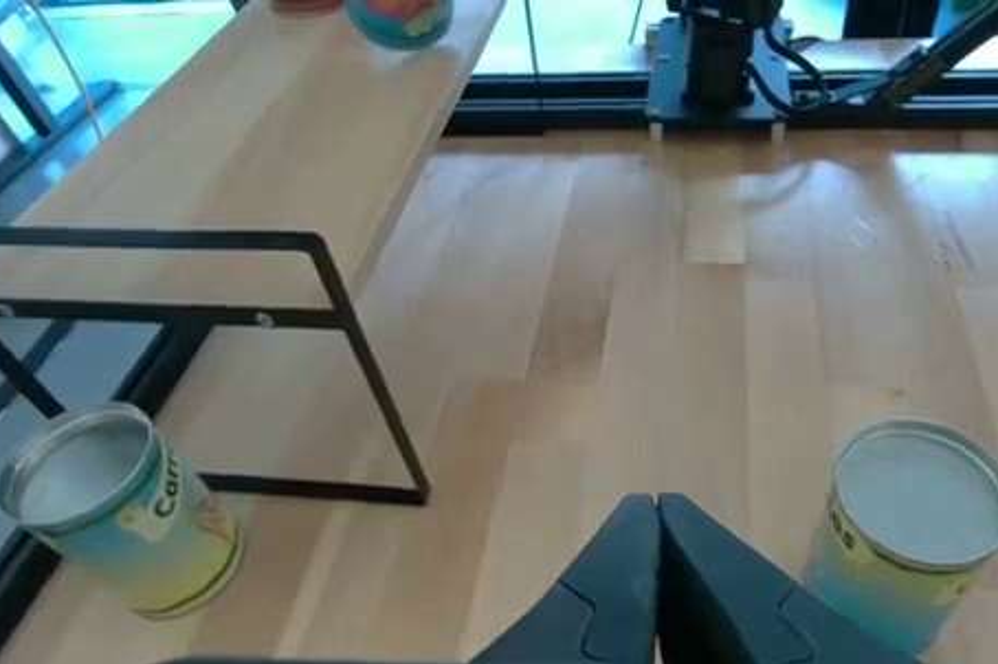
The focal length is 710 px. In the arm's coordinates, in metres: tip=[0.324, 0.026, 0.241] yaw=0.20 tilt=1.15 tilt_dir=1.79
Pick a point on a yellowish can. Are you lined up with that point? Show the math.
Yellowish can: pixel (106, 511)
Where the gripper would land if it went straight down: below the image
Gap right in the image ≈ -0.225 m
Gap up in the image ≈ 0.122 m
Image right, in the arm's axes = (cos(yaw), sin(yaw)) = (cos(0.20), sin(0.20)) = (0.980, 0.199)
Image up, in the arm's axes = (-sin(yaw), cos(yaw)) = (-0.199, 0.980)
Move = gap right * image right + gap up * image up = -0.225 * (0.980, 0.199) + 0.122 * (-0.199, 0.980) = (-0.245, 0.075) m
New position = tip + move = (0.324, 0.026) + (-0.245, 0.075) = (0.079, 0.101) m
Length of the move = sqrt((-0.245)^2 + 0.075^2) = 0.256 m
Lined up (within 0.02 m)? 0.256 >= 0.02, so no
